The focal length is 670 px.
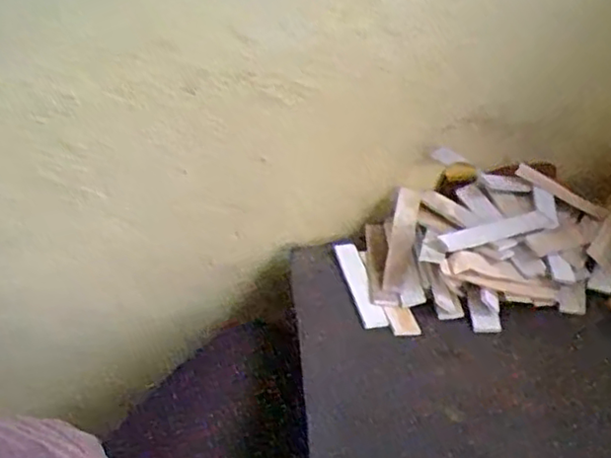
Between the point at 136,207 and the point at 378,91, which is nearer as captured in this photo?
the point at 378,91

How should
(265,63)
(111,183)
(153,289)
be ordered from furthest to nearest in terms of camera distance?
(153,289) → (111,183) → (265,63)

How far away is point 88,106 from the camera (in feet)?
1.78

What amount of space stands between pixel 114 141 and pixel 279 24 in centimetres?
17.7

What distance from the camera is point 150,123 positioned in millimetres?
557

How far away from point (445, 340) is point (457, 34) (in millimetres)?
243

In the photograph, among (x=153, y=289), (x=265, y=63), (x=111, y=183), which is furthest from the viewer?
(x=153, y=289)

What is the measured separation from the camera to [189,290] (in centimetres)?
67.4

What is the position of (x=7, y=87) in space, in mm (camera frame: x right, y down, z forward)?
(-234, -111, 519)

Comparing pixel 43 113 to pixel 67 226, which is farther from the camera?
pixel 67 226

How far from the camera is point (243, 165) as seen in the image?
59.4 cm

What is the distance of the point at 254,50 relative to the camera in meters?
0.52

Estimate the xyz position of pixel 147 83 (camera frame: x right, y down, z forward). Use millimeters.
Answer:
(-126, -116, 528)

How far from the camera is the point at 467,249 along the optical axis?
21.92 inches

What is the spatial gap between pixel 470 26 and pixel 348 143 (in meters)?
0.14

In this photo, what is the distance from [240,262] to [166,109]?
179mm

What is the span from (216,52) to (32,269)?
0.934ft

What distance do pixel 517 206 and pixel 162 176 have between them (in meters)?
0.32

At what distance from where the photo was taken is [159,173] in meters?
0.60

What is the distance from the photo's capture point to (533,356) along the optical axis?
1.695 feet

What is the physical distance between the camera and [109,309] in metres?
0.67

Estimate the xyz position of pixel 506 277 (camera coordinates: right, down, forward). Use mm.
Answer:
(168, 41, 558)
